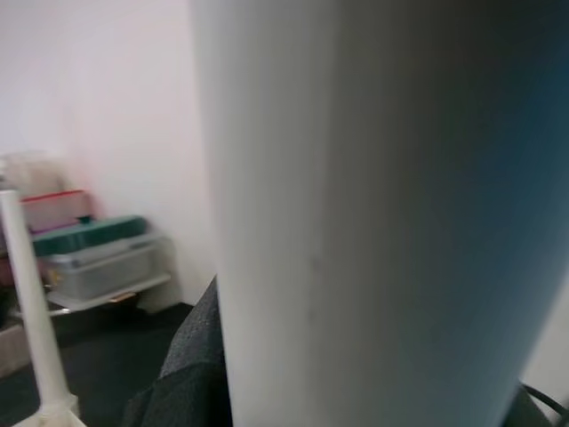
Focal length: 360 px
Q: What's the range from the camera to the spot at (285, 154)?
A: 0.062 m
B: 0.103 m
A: A
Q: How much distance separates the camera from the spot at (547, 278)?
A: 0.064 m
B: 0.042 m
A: A
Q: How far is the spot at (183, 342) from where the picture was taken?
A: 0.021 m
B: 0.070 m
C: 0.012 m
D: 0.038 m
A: B
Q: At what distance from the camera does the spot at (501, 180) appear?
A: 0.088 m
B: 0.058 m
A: B
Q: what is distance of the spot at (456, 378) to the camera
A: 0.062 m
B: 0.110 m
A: A
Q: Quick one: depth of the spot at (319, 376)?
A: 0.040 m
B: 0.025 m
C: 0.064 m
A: C
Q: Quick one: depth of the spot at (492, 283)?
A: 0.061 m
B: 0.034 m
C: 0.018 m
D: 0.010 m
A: A
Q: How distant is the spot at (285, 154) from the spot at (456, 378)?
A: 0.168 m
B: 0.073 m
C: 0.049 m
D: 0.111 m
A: C
